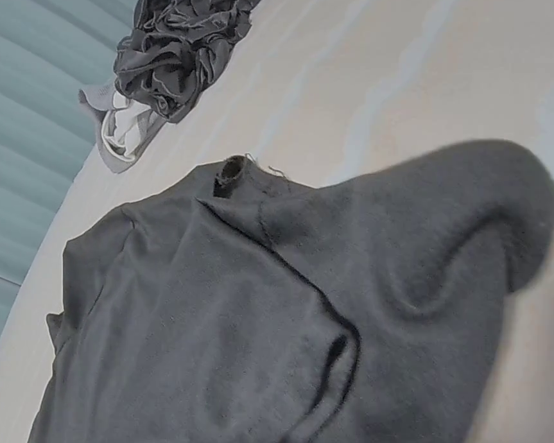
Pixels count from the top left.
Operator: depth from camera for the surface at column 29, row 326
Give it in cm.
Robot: 53.7
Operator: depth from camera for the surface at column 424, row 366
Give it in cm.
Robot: 7.2
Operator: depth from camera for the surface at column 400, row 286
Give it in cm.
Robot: 8.5
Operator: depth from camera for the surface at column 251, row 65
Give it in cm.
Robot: 30.2
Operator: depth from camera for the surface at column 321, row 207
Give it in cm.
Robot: 12.3
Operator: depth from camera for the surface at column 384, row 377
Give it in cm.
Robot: 7.7
